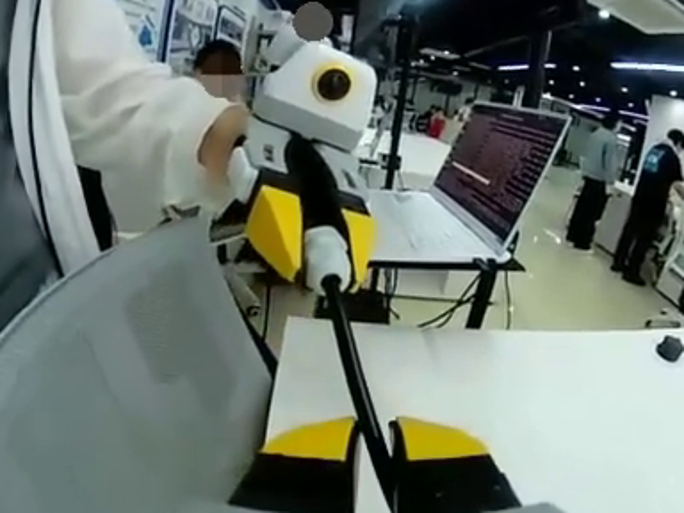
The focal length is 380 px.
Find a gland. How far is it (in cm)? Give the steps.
Location: (326, 257)
Opposite edges: (305, 261), (350, 258)
Size in the image = √((350 - 305)² + (261 - 258)²) = 45 px
True size ≈ 1.9 cm
Depth = focal length × true size / size in the image = 380 × 1.9 / 45 = 16.0 cm
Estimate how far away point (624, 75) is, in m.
4.338
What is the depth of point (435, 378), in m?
0.515
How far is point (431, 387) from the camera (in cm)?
49.5
